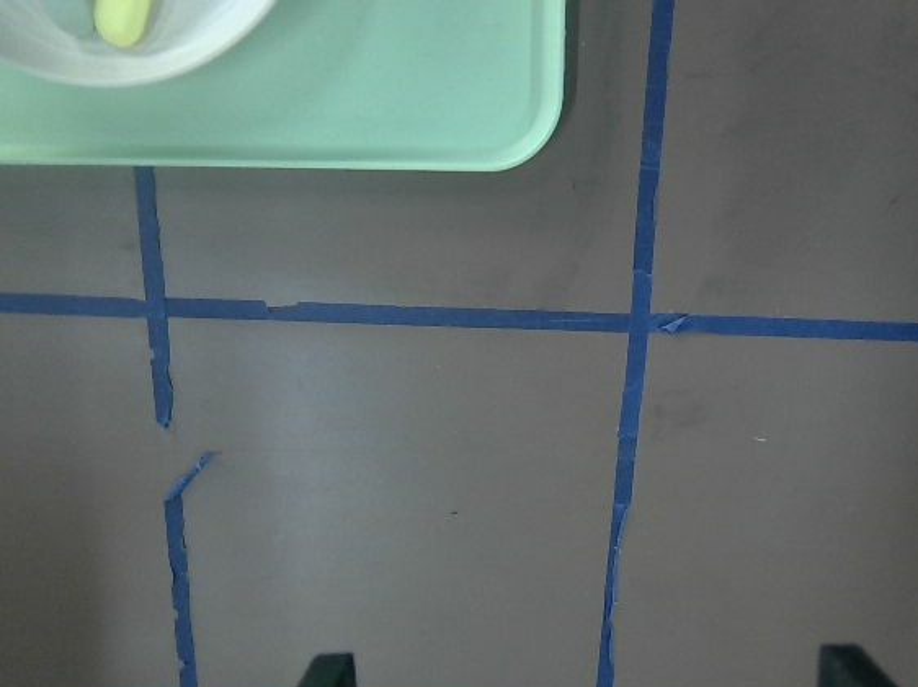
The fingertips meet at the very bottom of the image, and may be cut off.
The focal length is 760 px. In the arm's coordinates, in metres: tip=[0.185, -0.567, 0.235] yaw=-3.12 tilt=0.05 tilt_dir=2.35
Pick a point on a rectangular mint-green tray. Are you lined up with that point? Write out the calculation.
Rectangular mint-green tray: at (338, 82)
Spot straight below the gripper: (536, 436)
Error right in the picture ≈ -0.092 m
Error up in the picture ≈ 0.178 m
Picture right, in the arm's axes = (cos(yaw), sin(yaw)) = (cos(-3.12), sin(-3.12)) = (-1.000, -0.022)
Picture up, in the arm's axes = (-sin(yaw), cos(yaw)) = (0.022, -1.000)
Move = error right × picture right + error up × picture up = -0.092 × (-1.000, -0.022) + 0.178 × (0.022, -1.000) = (0.096, -0.176) m
New position = tip + move = (0.185, -0.567) + (0.096, -0.176) = (0.281, -0.743) m
Length of the move = √(0.096² + (-0.176)²) = 0.200 m
Lined up (within 0.02 m)? 0.200 ≥ 0.02, so no
